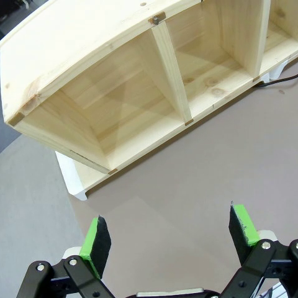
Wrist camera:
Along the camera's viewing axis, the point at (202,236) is 43.7 cm out.
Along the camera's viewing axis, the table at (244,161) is 45.9 cm out.
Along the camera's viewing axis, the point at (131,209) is 49.8 cm out.
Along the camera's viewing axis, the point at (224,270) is 40.2 cm out.
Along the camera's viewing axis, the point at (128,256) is 46.7 cm out.
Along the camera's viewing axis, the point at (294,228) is 38.3 cm out.
